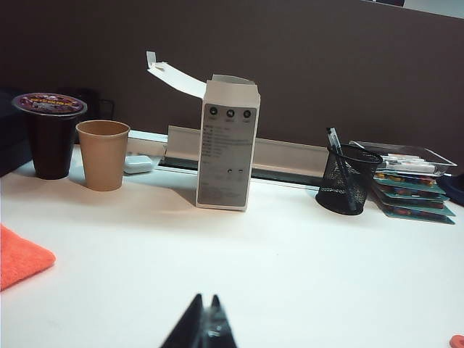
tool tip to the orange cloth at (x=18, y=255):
33.2 cm.
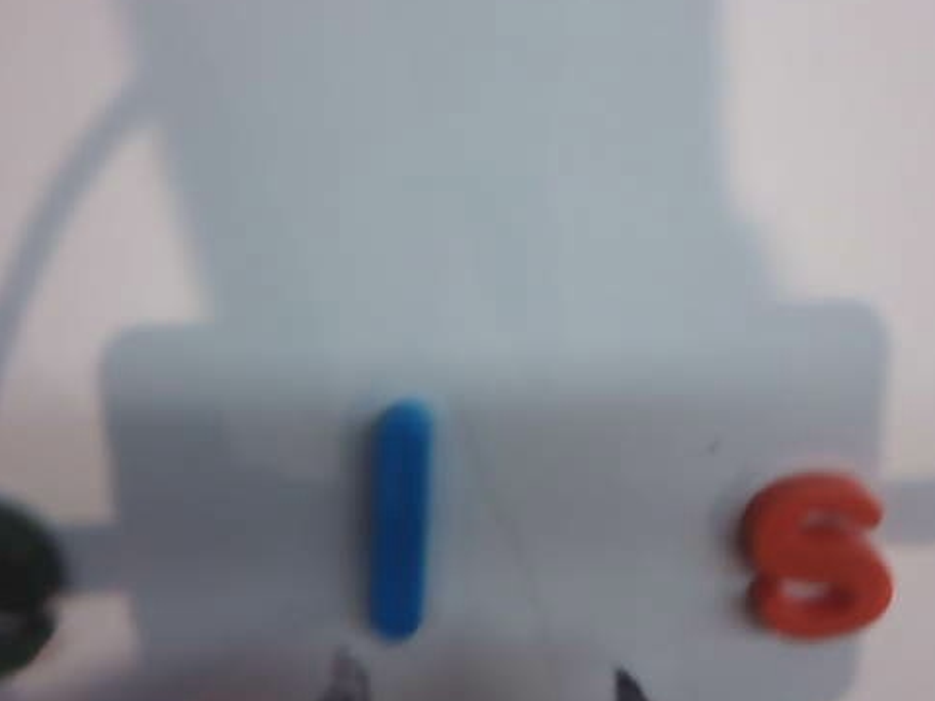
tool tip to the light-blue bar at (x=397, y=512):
3.1 cm.
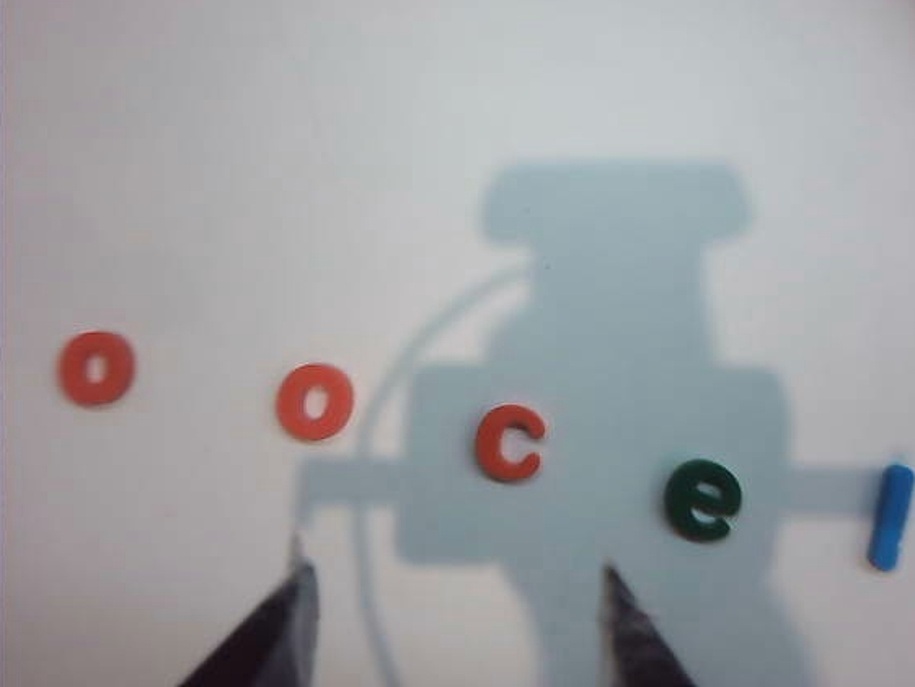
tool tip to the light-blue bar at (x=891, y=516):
18.2 cm.
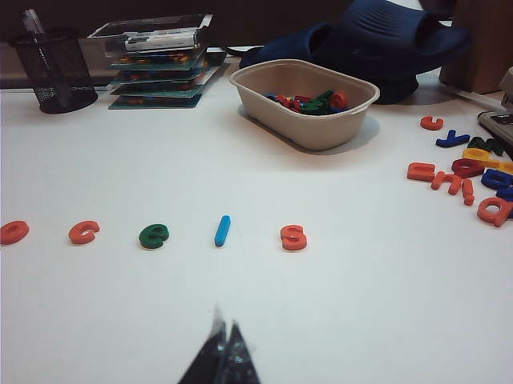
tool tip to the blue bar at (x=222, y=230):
20.4 cm.
